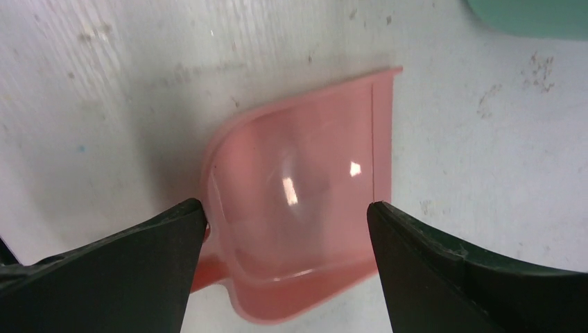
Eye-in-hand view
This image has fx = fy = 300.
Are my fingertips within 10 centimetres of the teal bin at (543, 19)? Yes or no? No.
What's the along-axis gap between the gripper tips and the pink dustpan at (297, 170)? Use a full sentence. Along the tool axis, the pink dustpan at (297, 170) sits beyond the tool tip by 1.3 inches.
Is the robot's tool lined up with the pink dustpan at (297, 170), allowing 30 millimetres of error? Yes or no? Yes.
